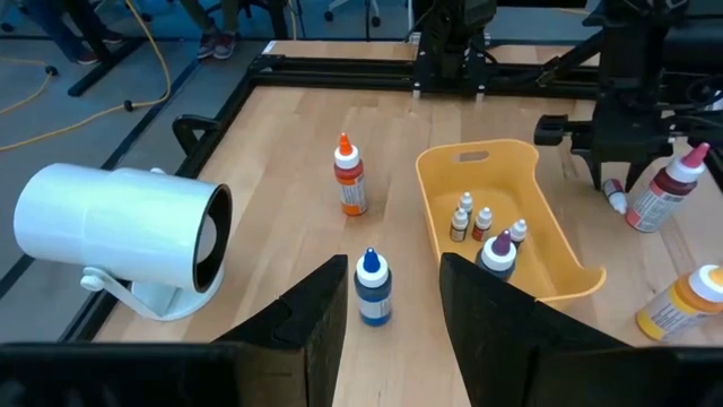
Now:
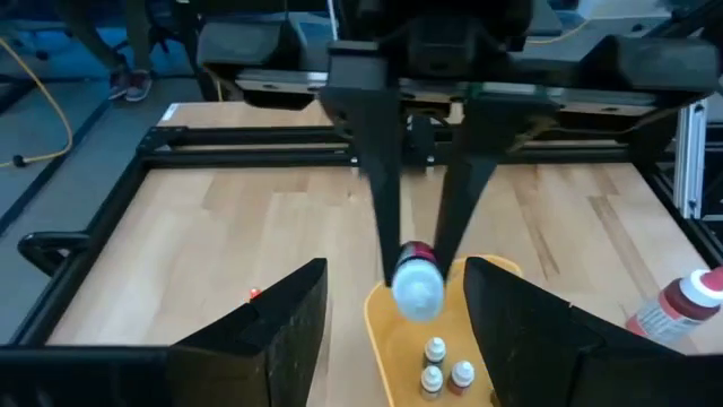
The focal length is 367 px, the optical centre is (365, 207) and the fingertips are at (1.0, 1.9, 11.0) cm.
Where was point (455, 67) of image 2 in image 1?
out of view
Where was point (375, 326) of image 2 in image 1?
[425, 180]
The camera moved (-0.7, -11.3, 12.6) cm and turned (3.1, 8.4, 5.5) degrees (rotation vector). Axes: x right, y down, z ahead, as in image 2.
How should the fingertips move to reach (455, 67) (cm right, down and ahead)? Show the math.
Match in image 1: out of view, so can't triangulate
Depth: about 13.7 cm
Right of the camera = (x - centre x) * depth / focal length = (455 - 365) * 13.7 / 367 = 3.4 cm
Down from the camera = (y - centre y) * depth / focal length = (67 - 207) * 13.7 / 367 = -5.2 cm
From the fingertips = (right, down, depth) - fingertips = (3.4, -5.2, 13.7) - (1.0, 1.9, 11.0) = (2.4, -7.1, 2.7) cm
Between the fingers? no
